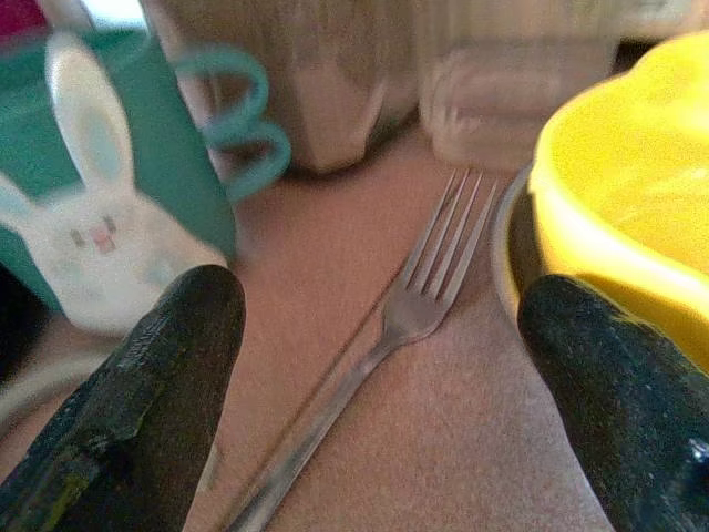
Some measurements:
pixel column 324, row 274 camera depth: 19 cm
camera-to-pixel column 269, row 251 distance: 20 cm
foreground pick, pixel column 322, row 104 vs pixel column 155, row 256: pixel column 155, row 256
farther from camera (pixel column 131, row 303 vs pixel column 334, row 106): pixel column 334, row 106
